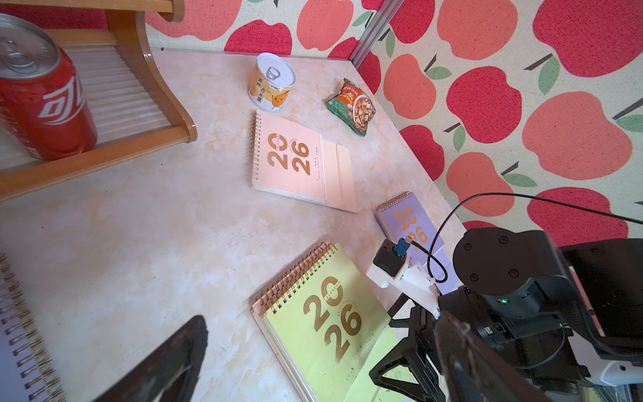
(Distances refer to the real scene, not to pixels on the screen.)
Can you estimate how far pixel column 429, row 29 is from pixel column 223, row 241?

71.3 centimetres

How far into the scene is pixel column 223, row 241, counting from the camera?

29.5 centimetres

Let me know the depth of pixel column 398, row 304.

34.1 centimetres

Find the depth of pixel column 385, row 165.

56.4 centimetres

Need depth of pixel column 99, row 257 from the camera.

22.9 centimetres

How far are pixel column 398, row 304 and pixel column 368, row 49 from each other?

71.4 centimetres

